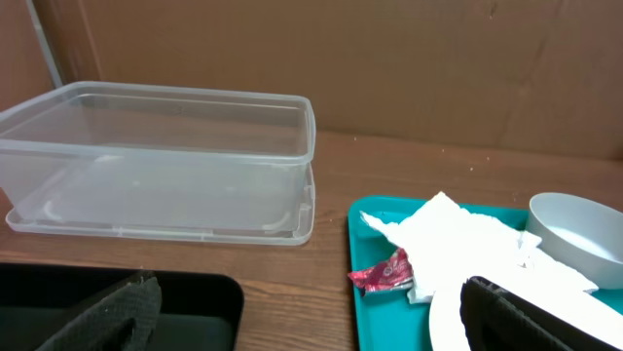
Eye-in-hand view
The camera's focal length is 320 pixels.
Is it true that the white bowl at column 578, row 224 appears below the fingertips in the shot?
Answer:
No.
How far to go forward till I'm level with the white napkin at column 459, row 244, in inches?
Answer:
7.7 inches.
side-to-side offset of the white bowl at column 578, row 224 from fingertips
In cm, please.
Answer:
Right: 32.2 centimetres.
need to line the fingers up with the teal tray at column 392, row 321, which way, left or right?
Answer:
Right.
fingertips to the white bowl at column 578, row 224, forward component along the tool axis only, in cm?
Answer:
24.5 centimetres.
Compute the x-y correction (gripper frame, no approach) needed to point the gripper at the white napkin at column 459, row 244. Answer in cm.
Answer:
Right: 15.4 centimetres, down: 13.7 centimetres.
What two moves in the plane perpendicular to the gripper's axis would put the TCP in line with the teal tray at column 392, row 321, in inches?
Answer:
Right: 2.7 inches, down: 6.2 inches.
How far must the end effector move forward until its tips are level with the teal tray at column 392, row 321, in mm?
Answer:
117 millimetres.
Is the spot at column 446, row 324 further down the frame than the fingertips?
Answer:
Yes.
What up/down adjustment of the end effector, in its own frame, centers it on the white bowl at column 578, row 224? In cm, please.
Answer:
Down: 14.7 centimetres.
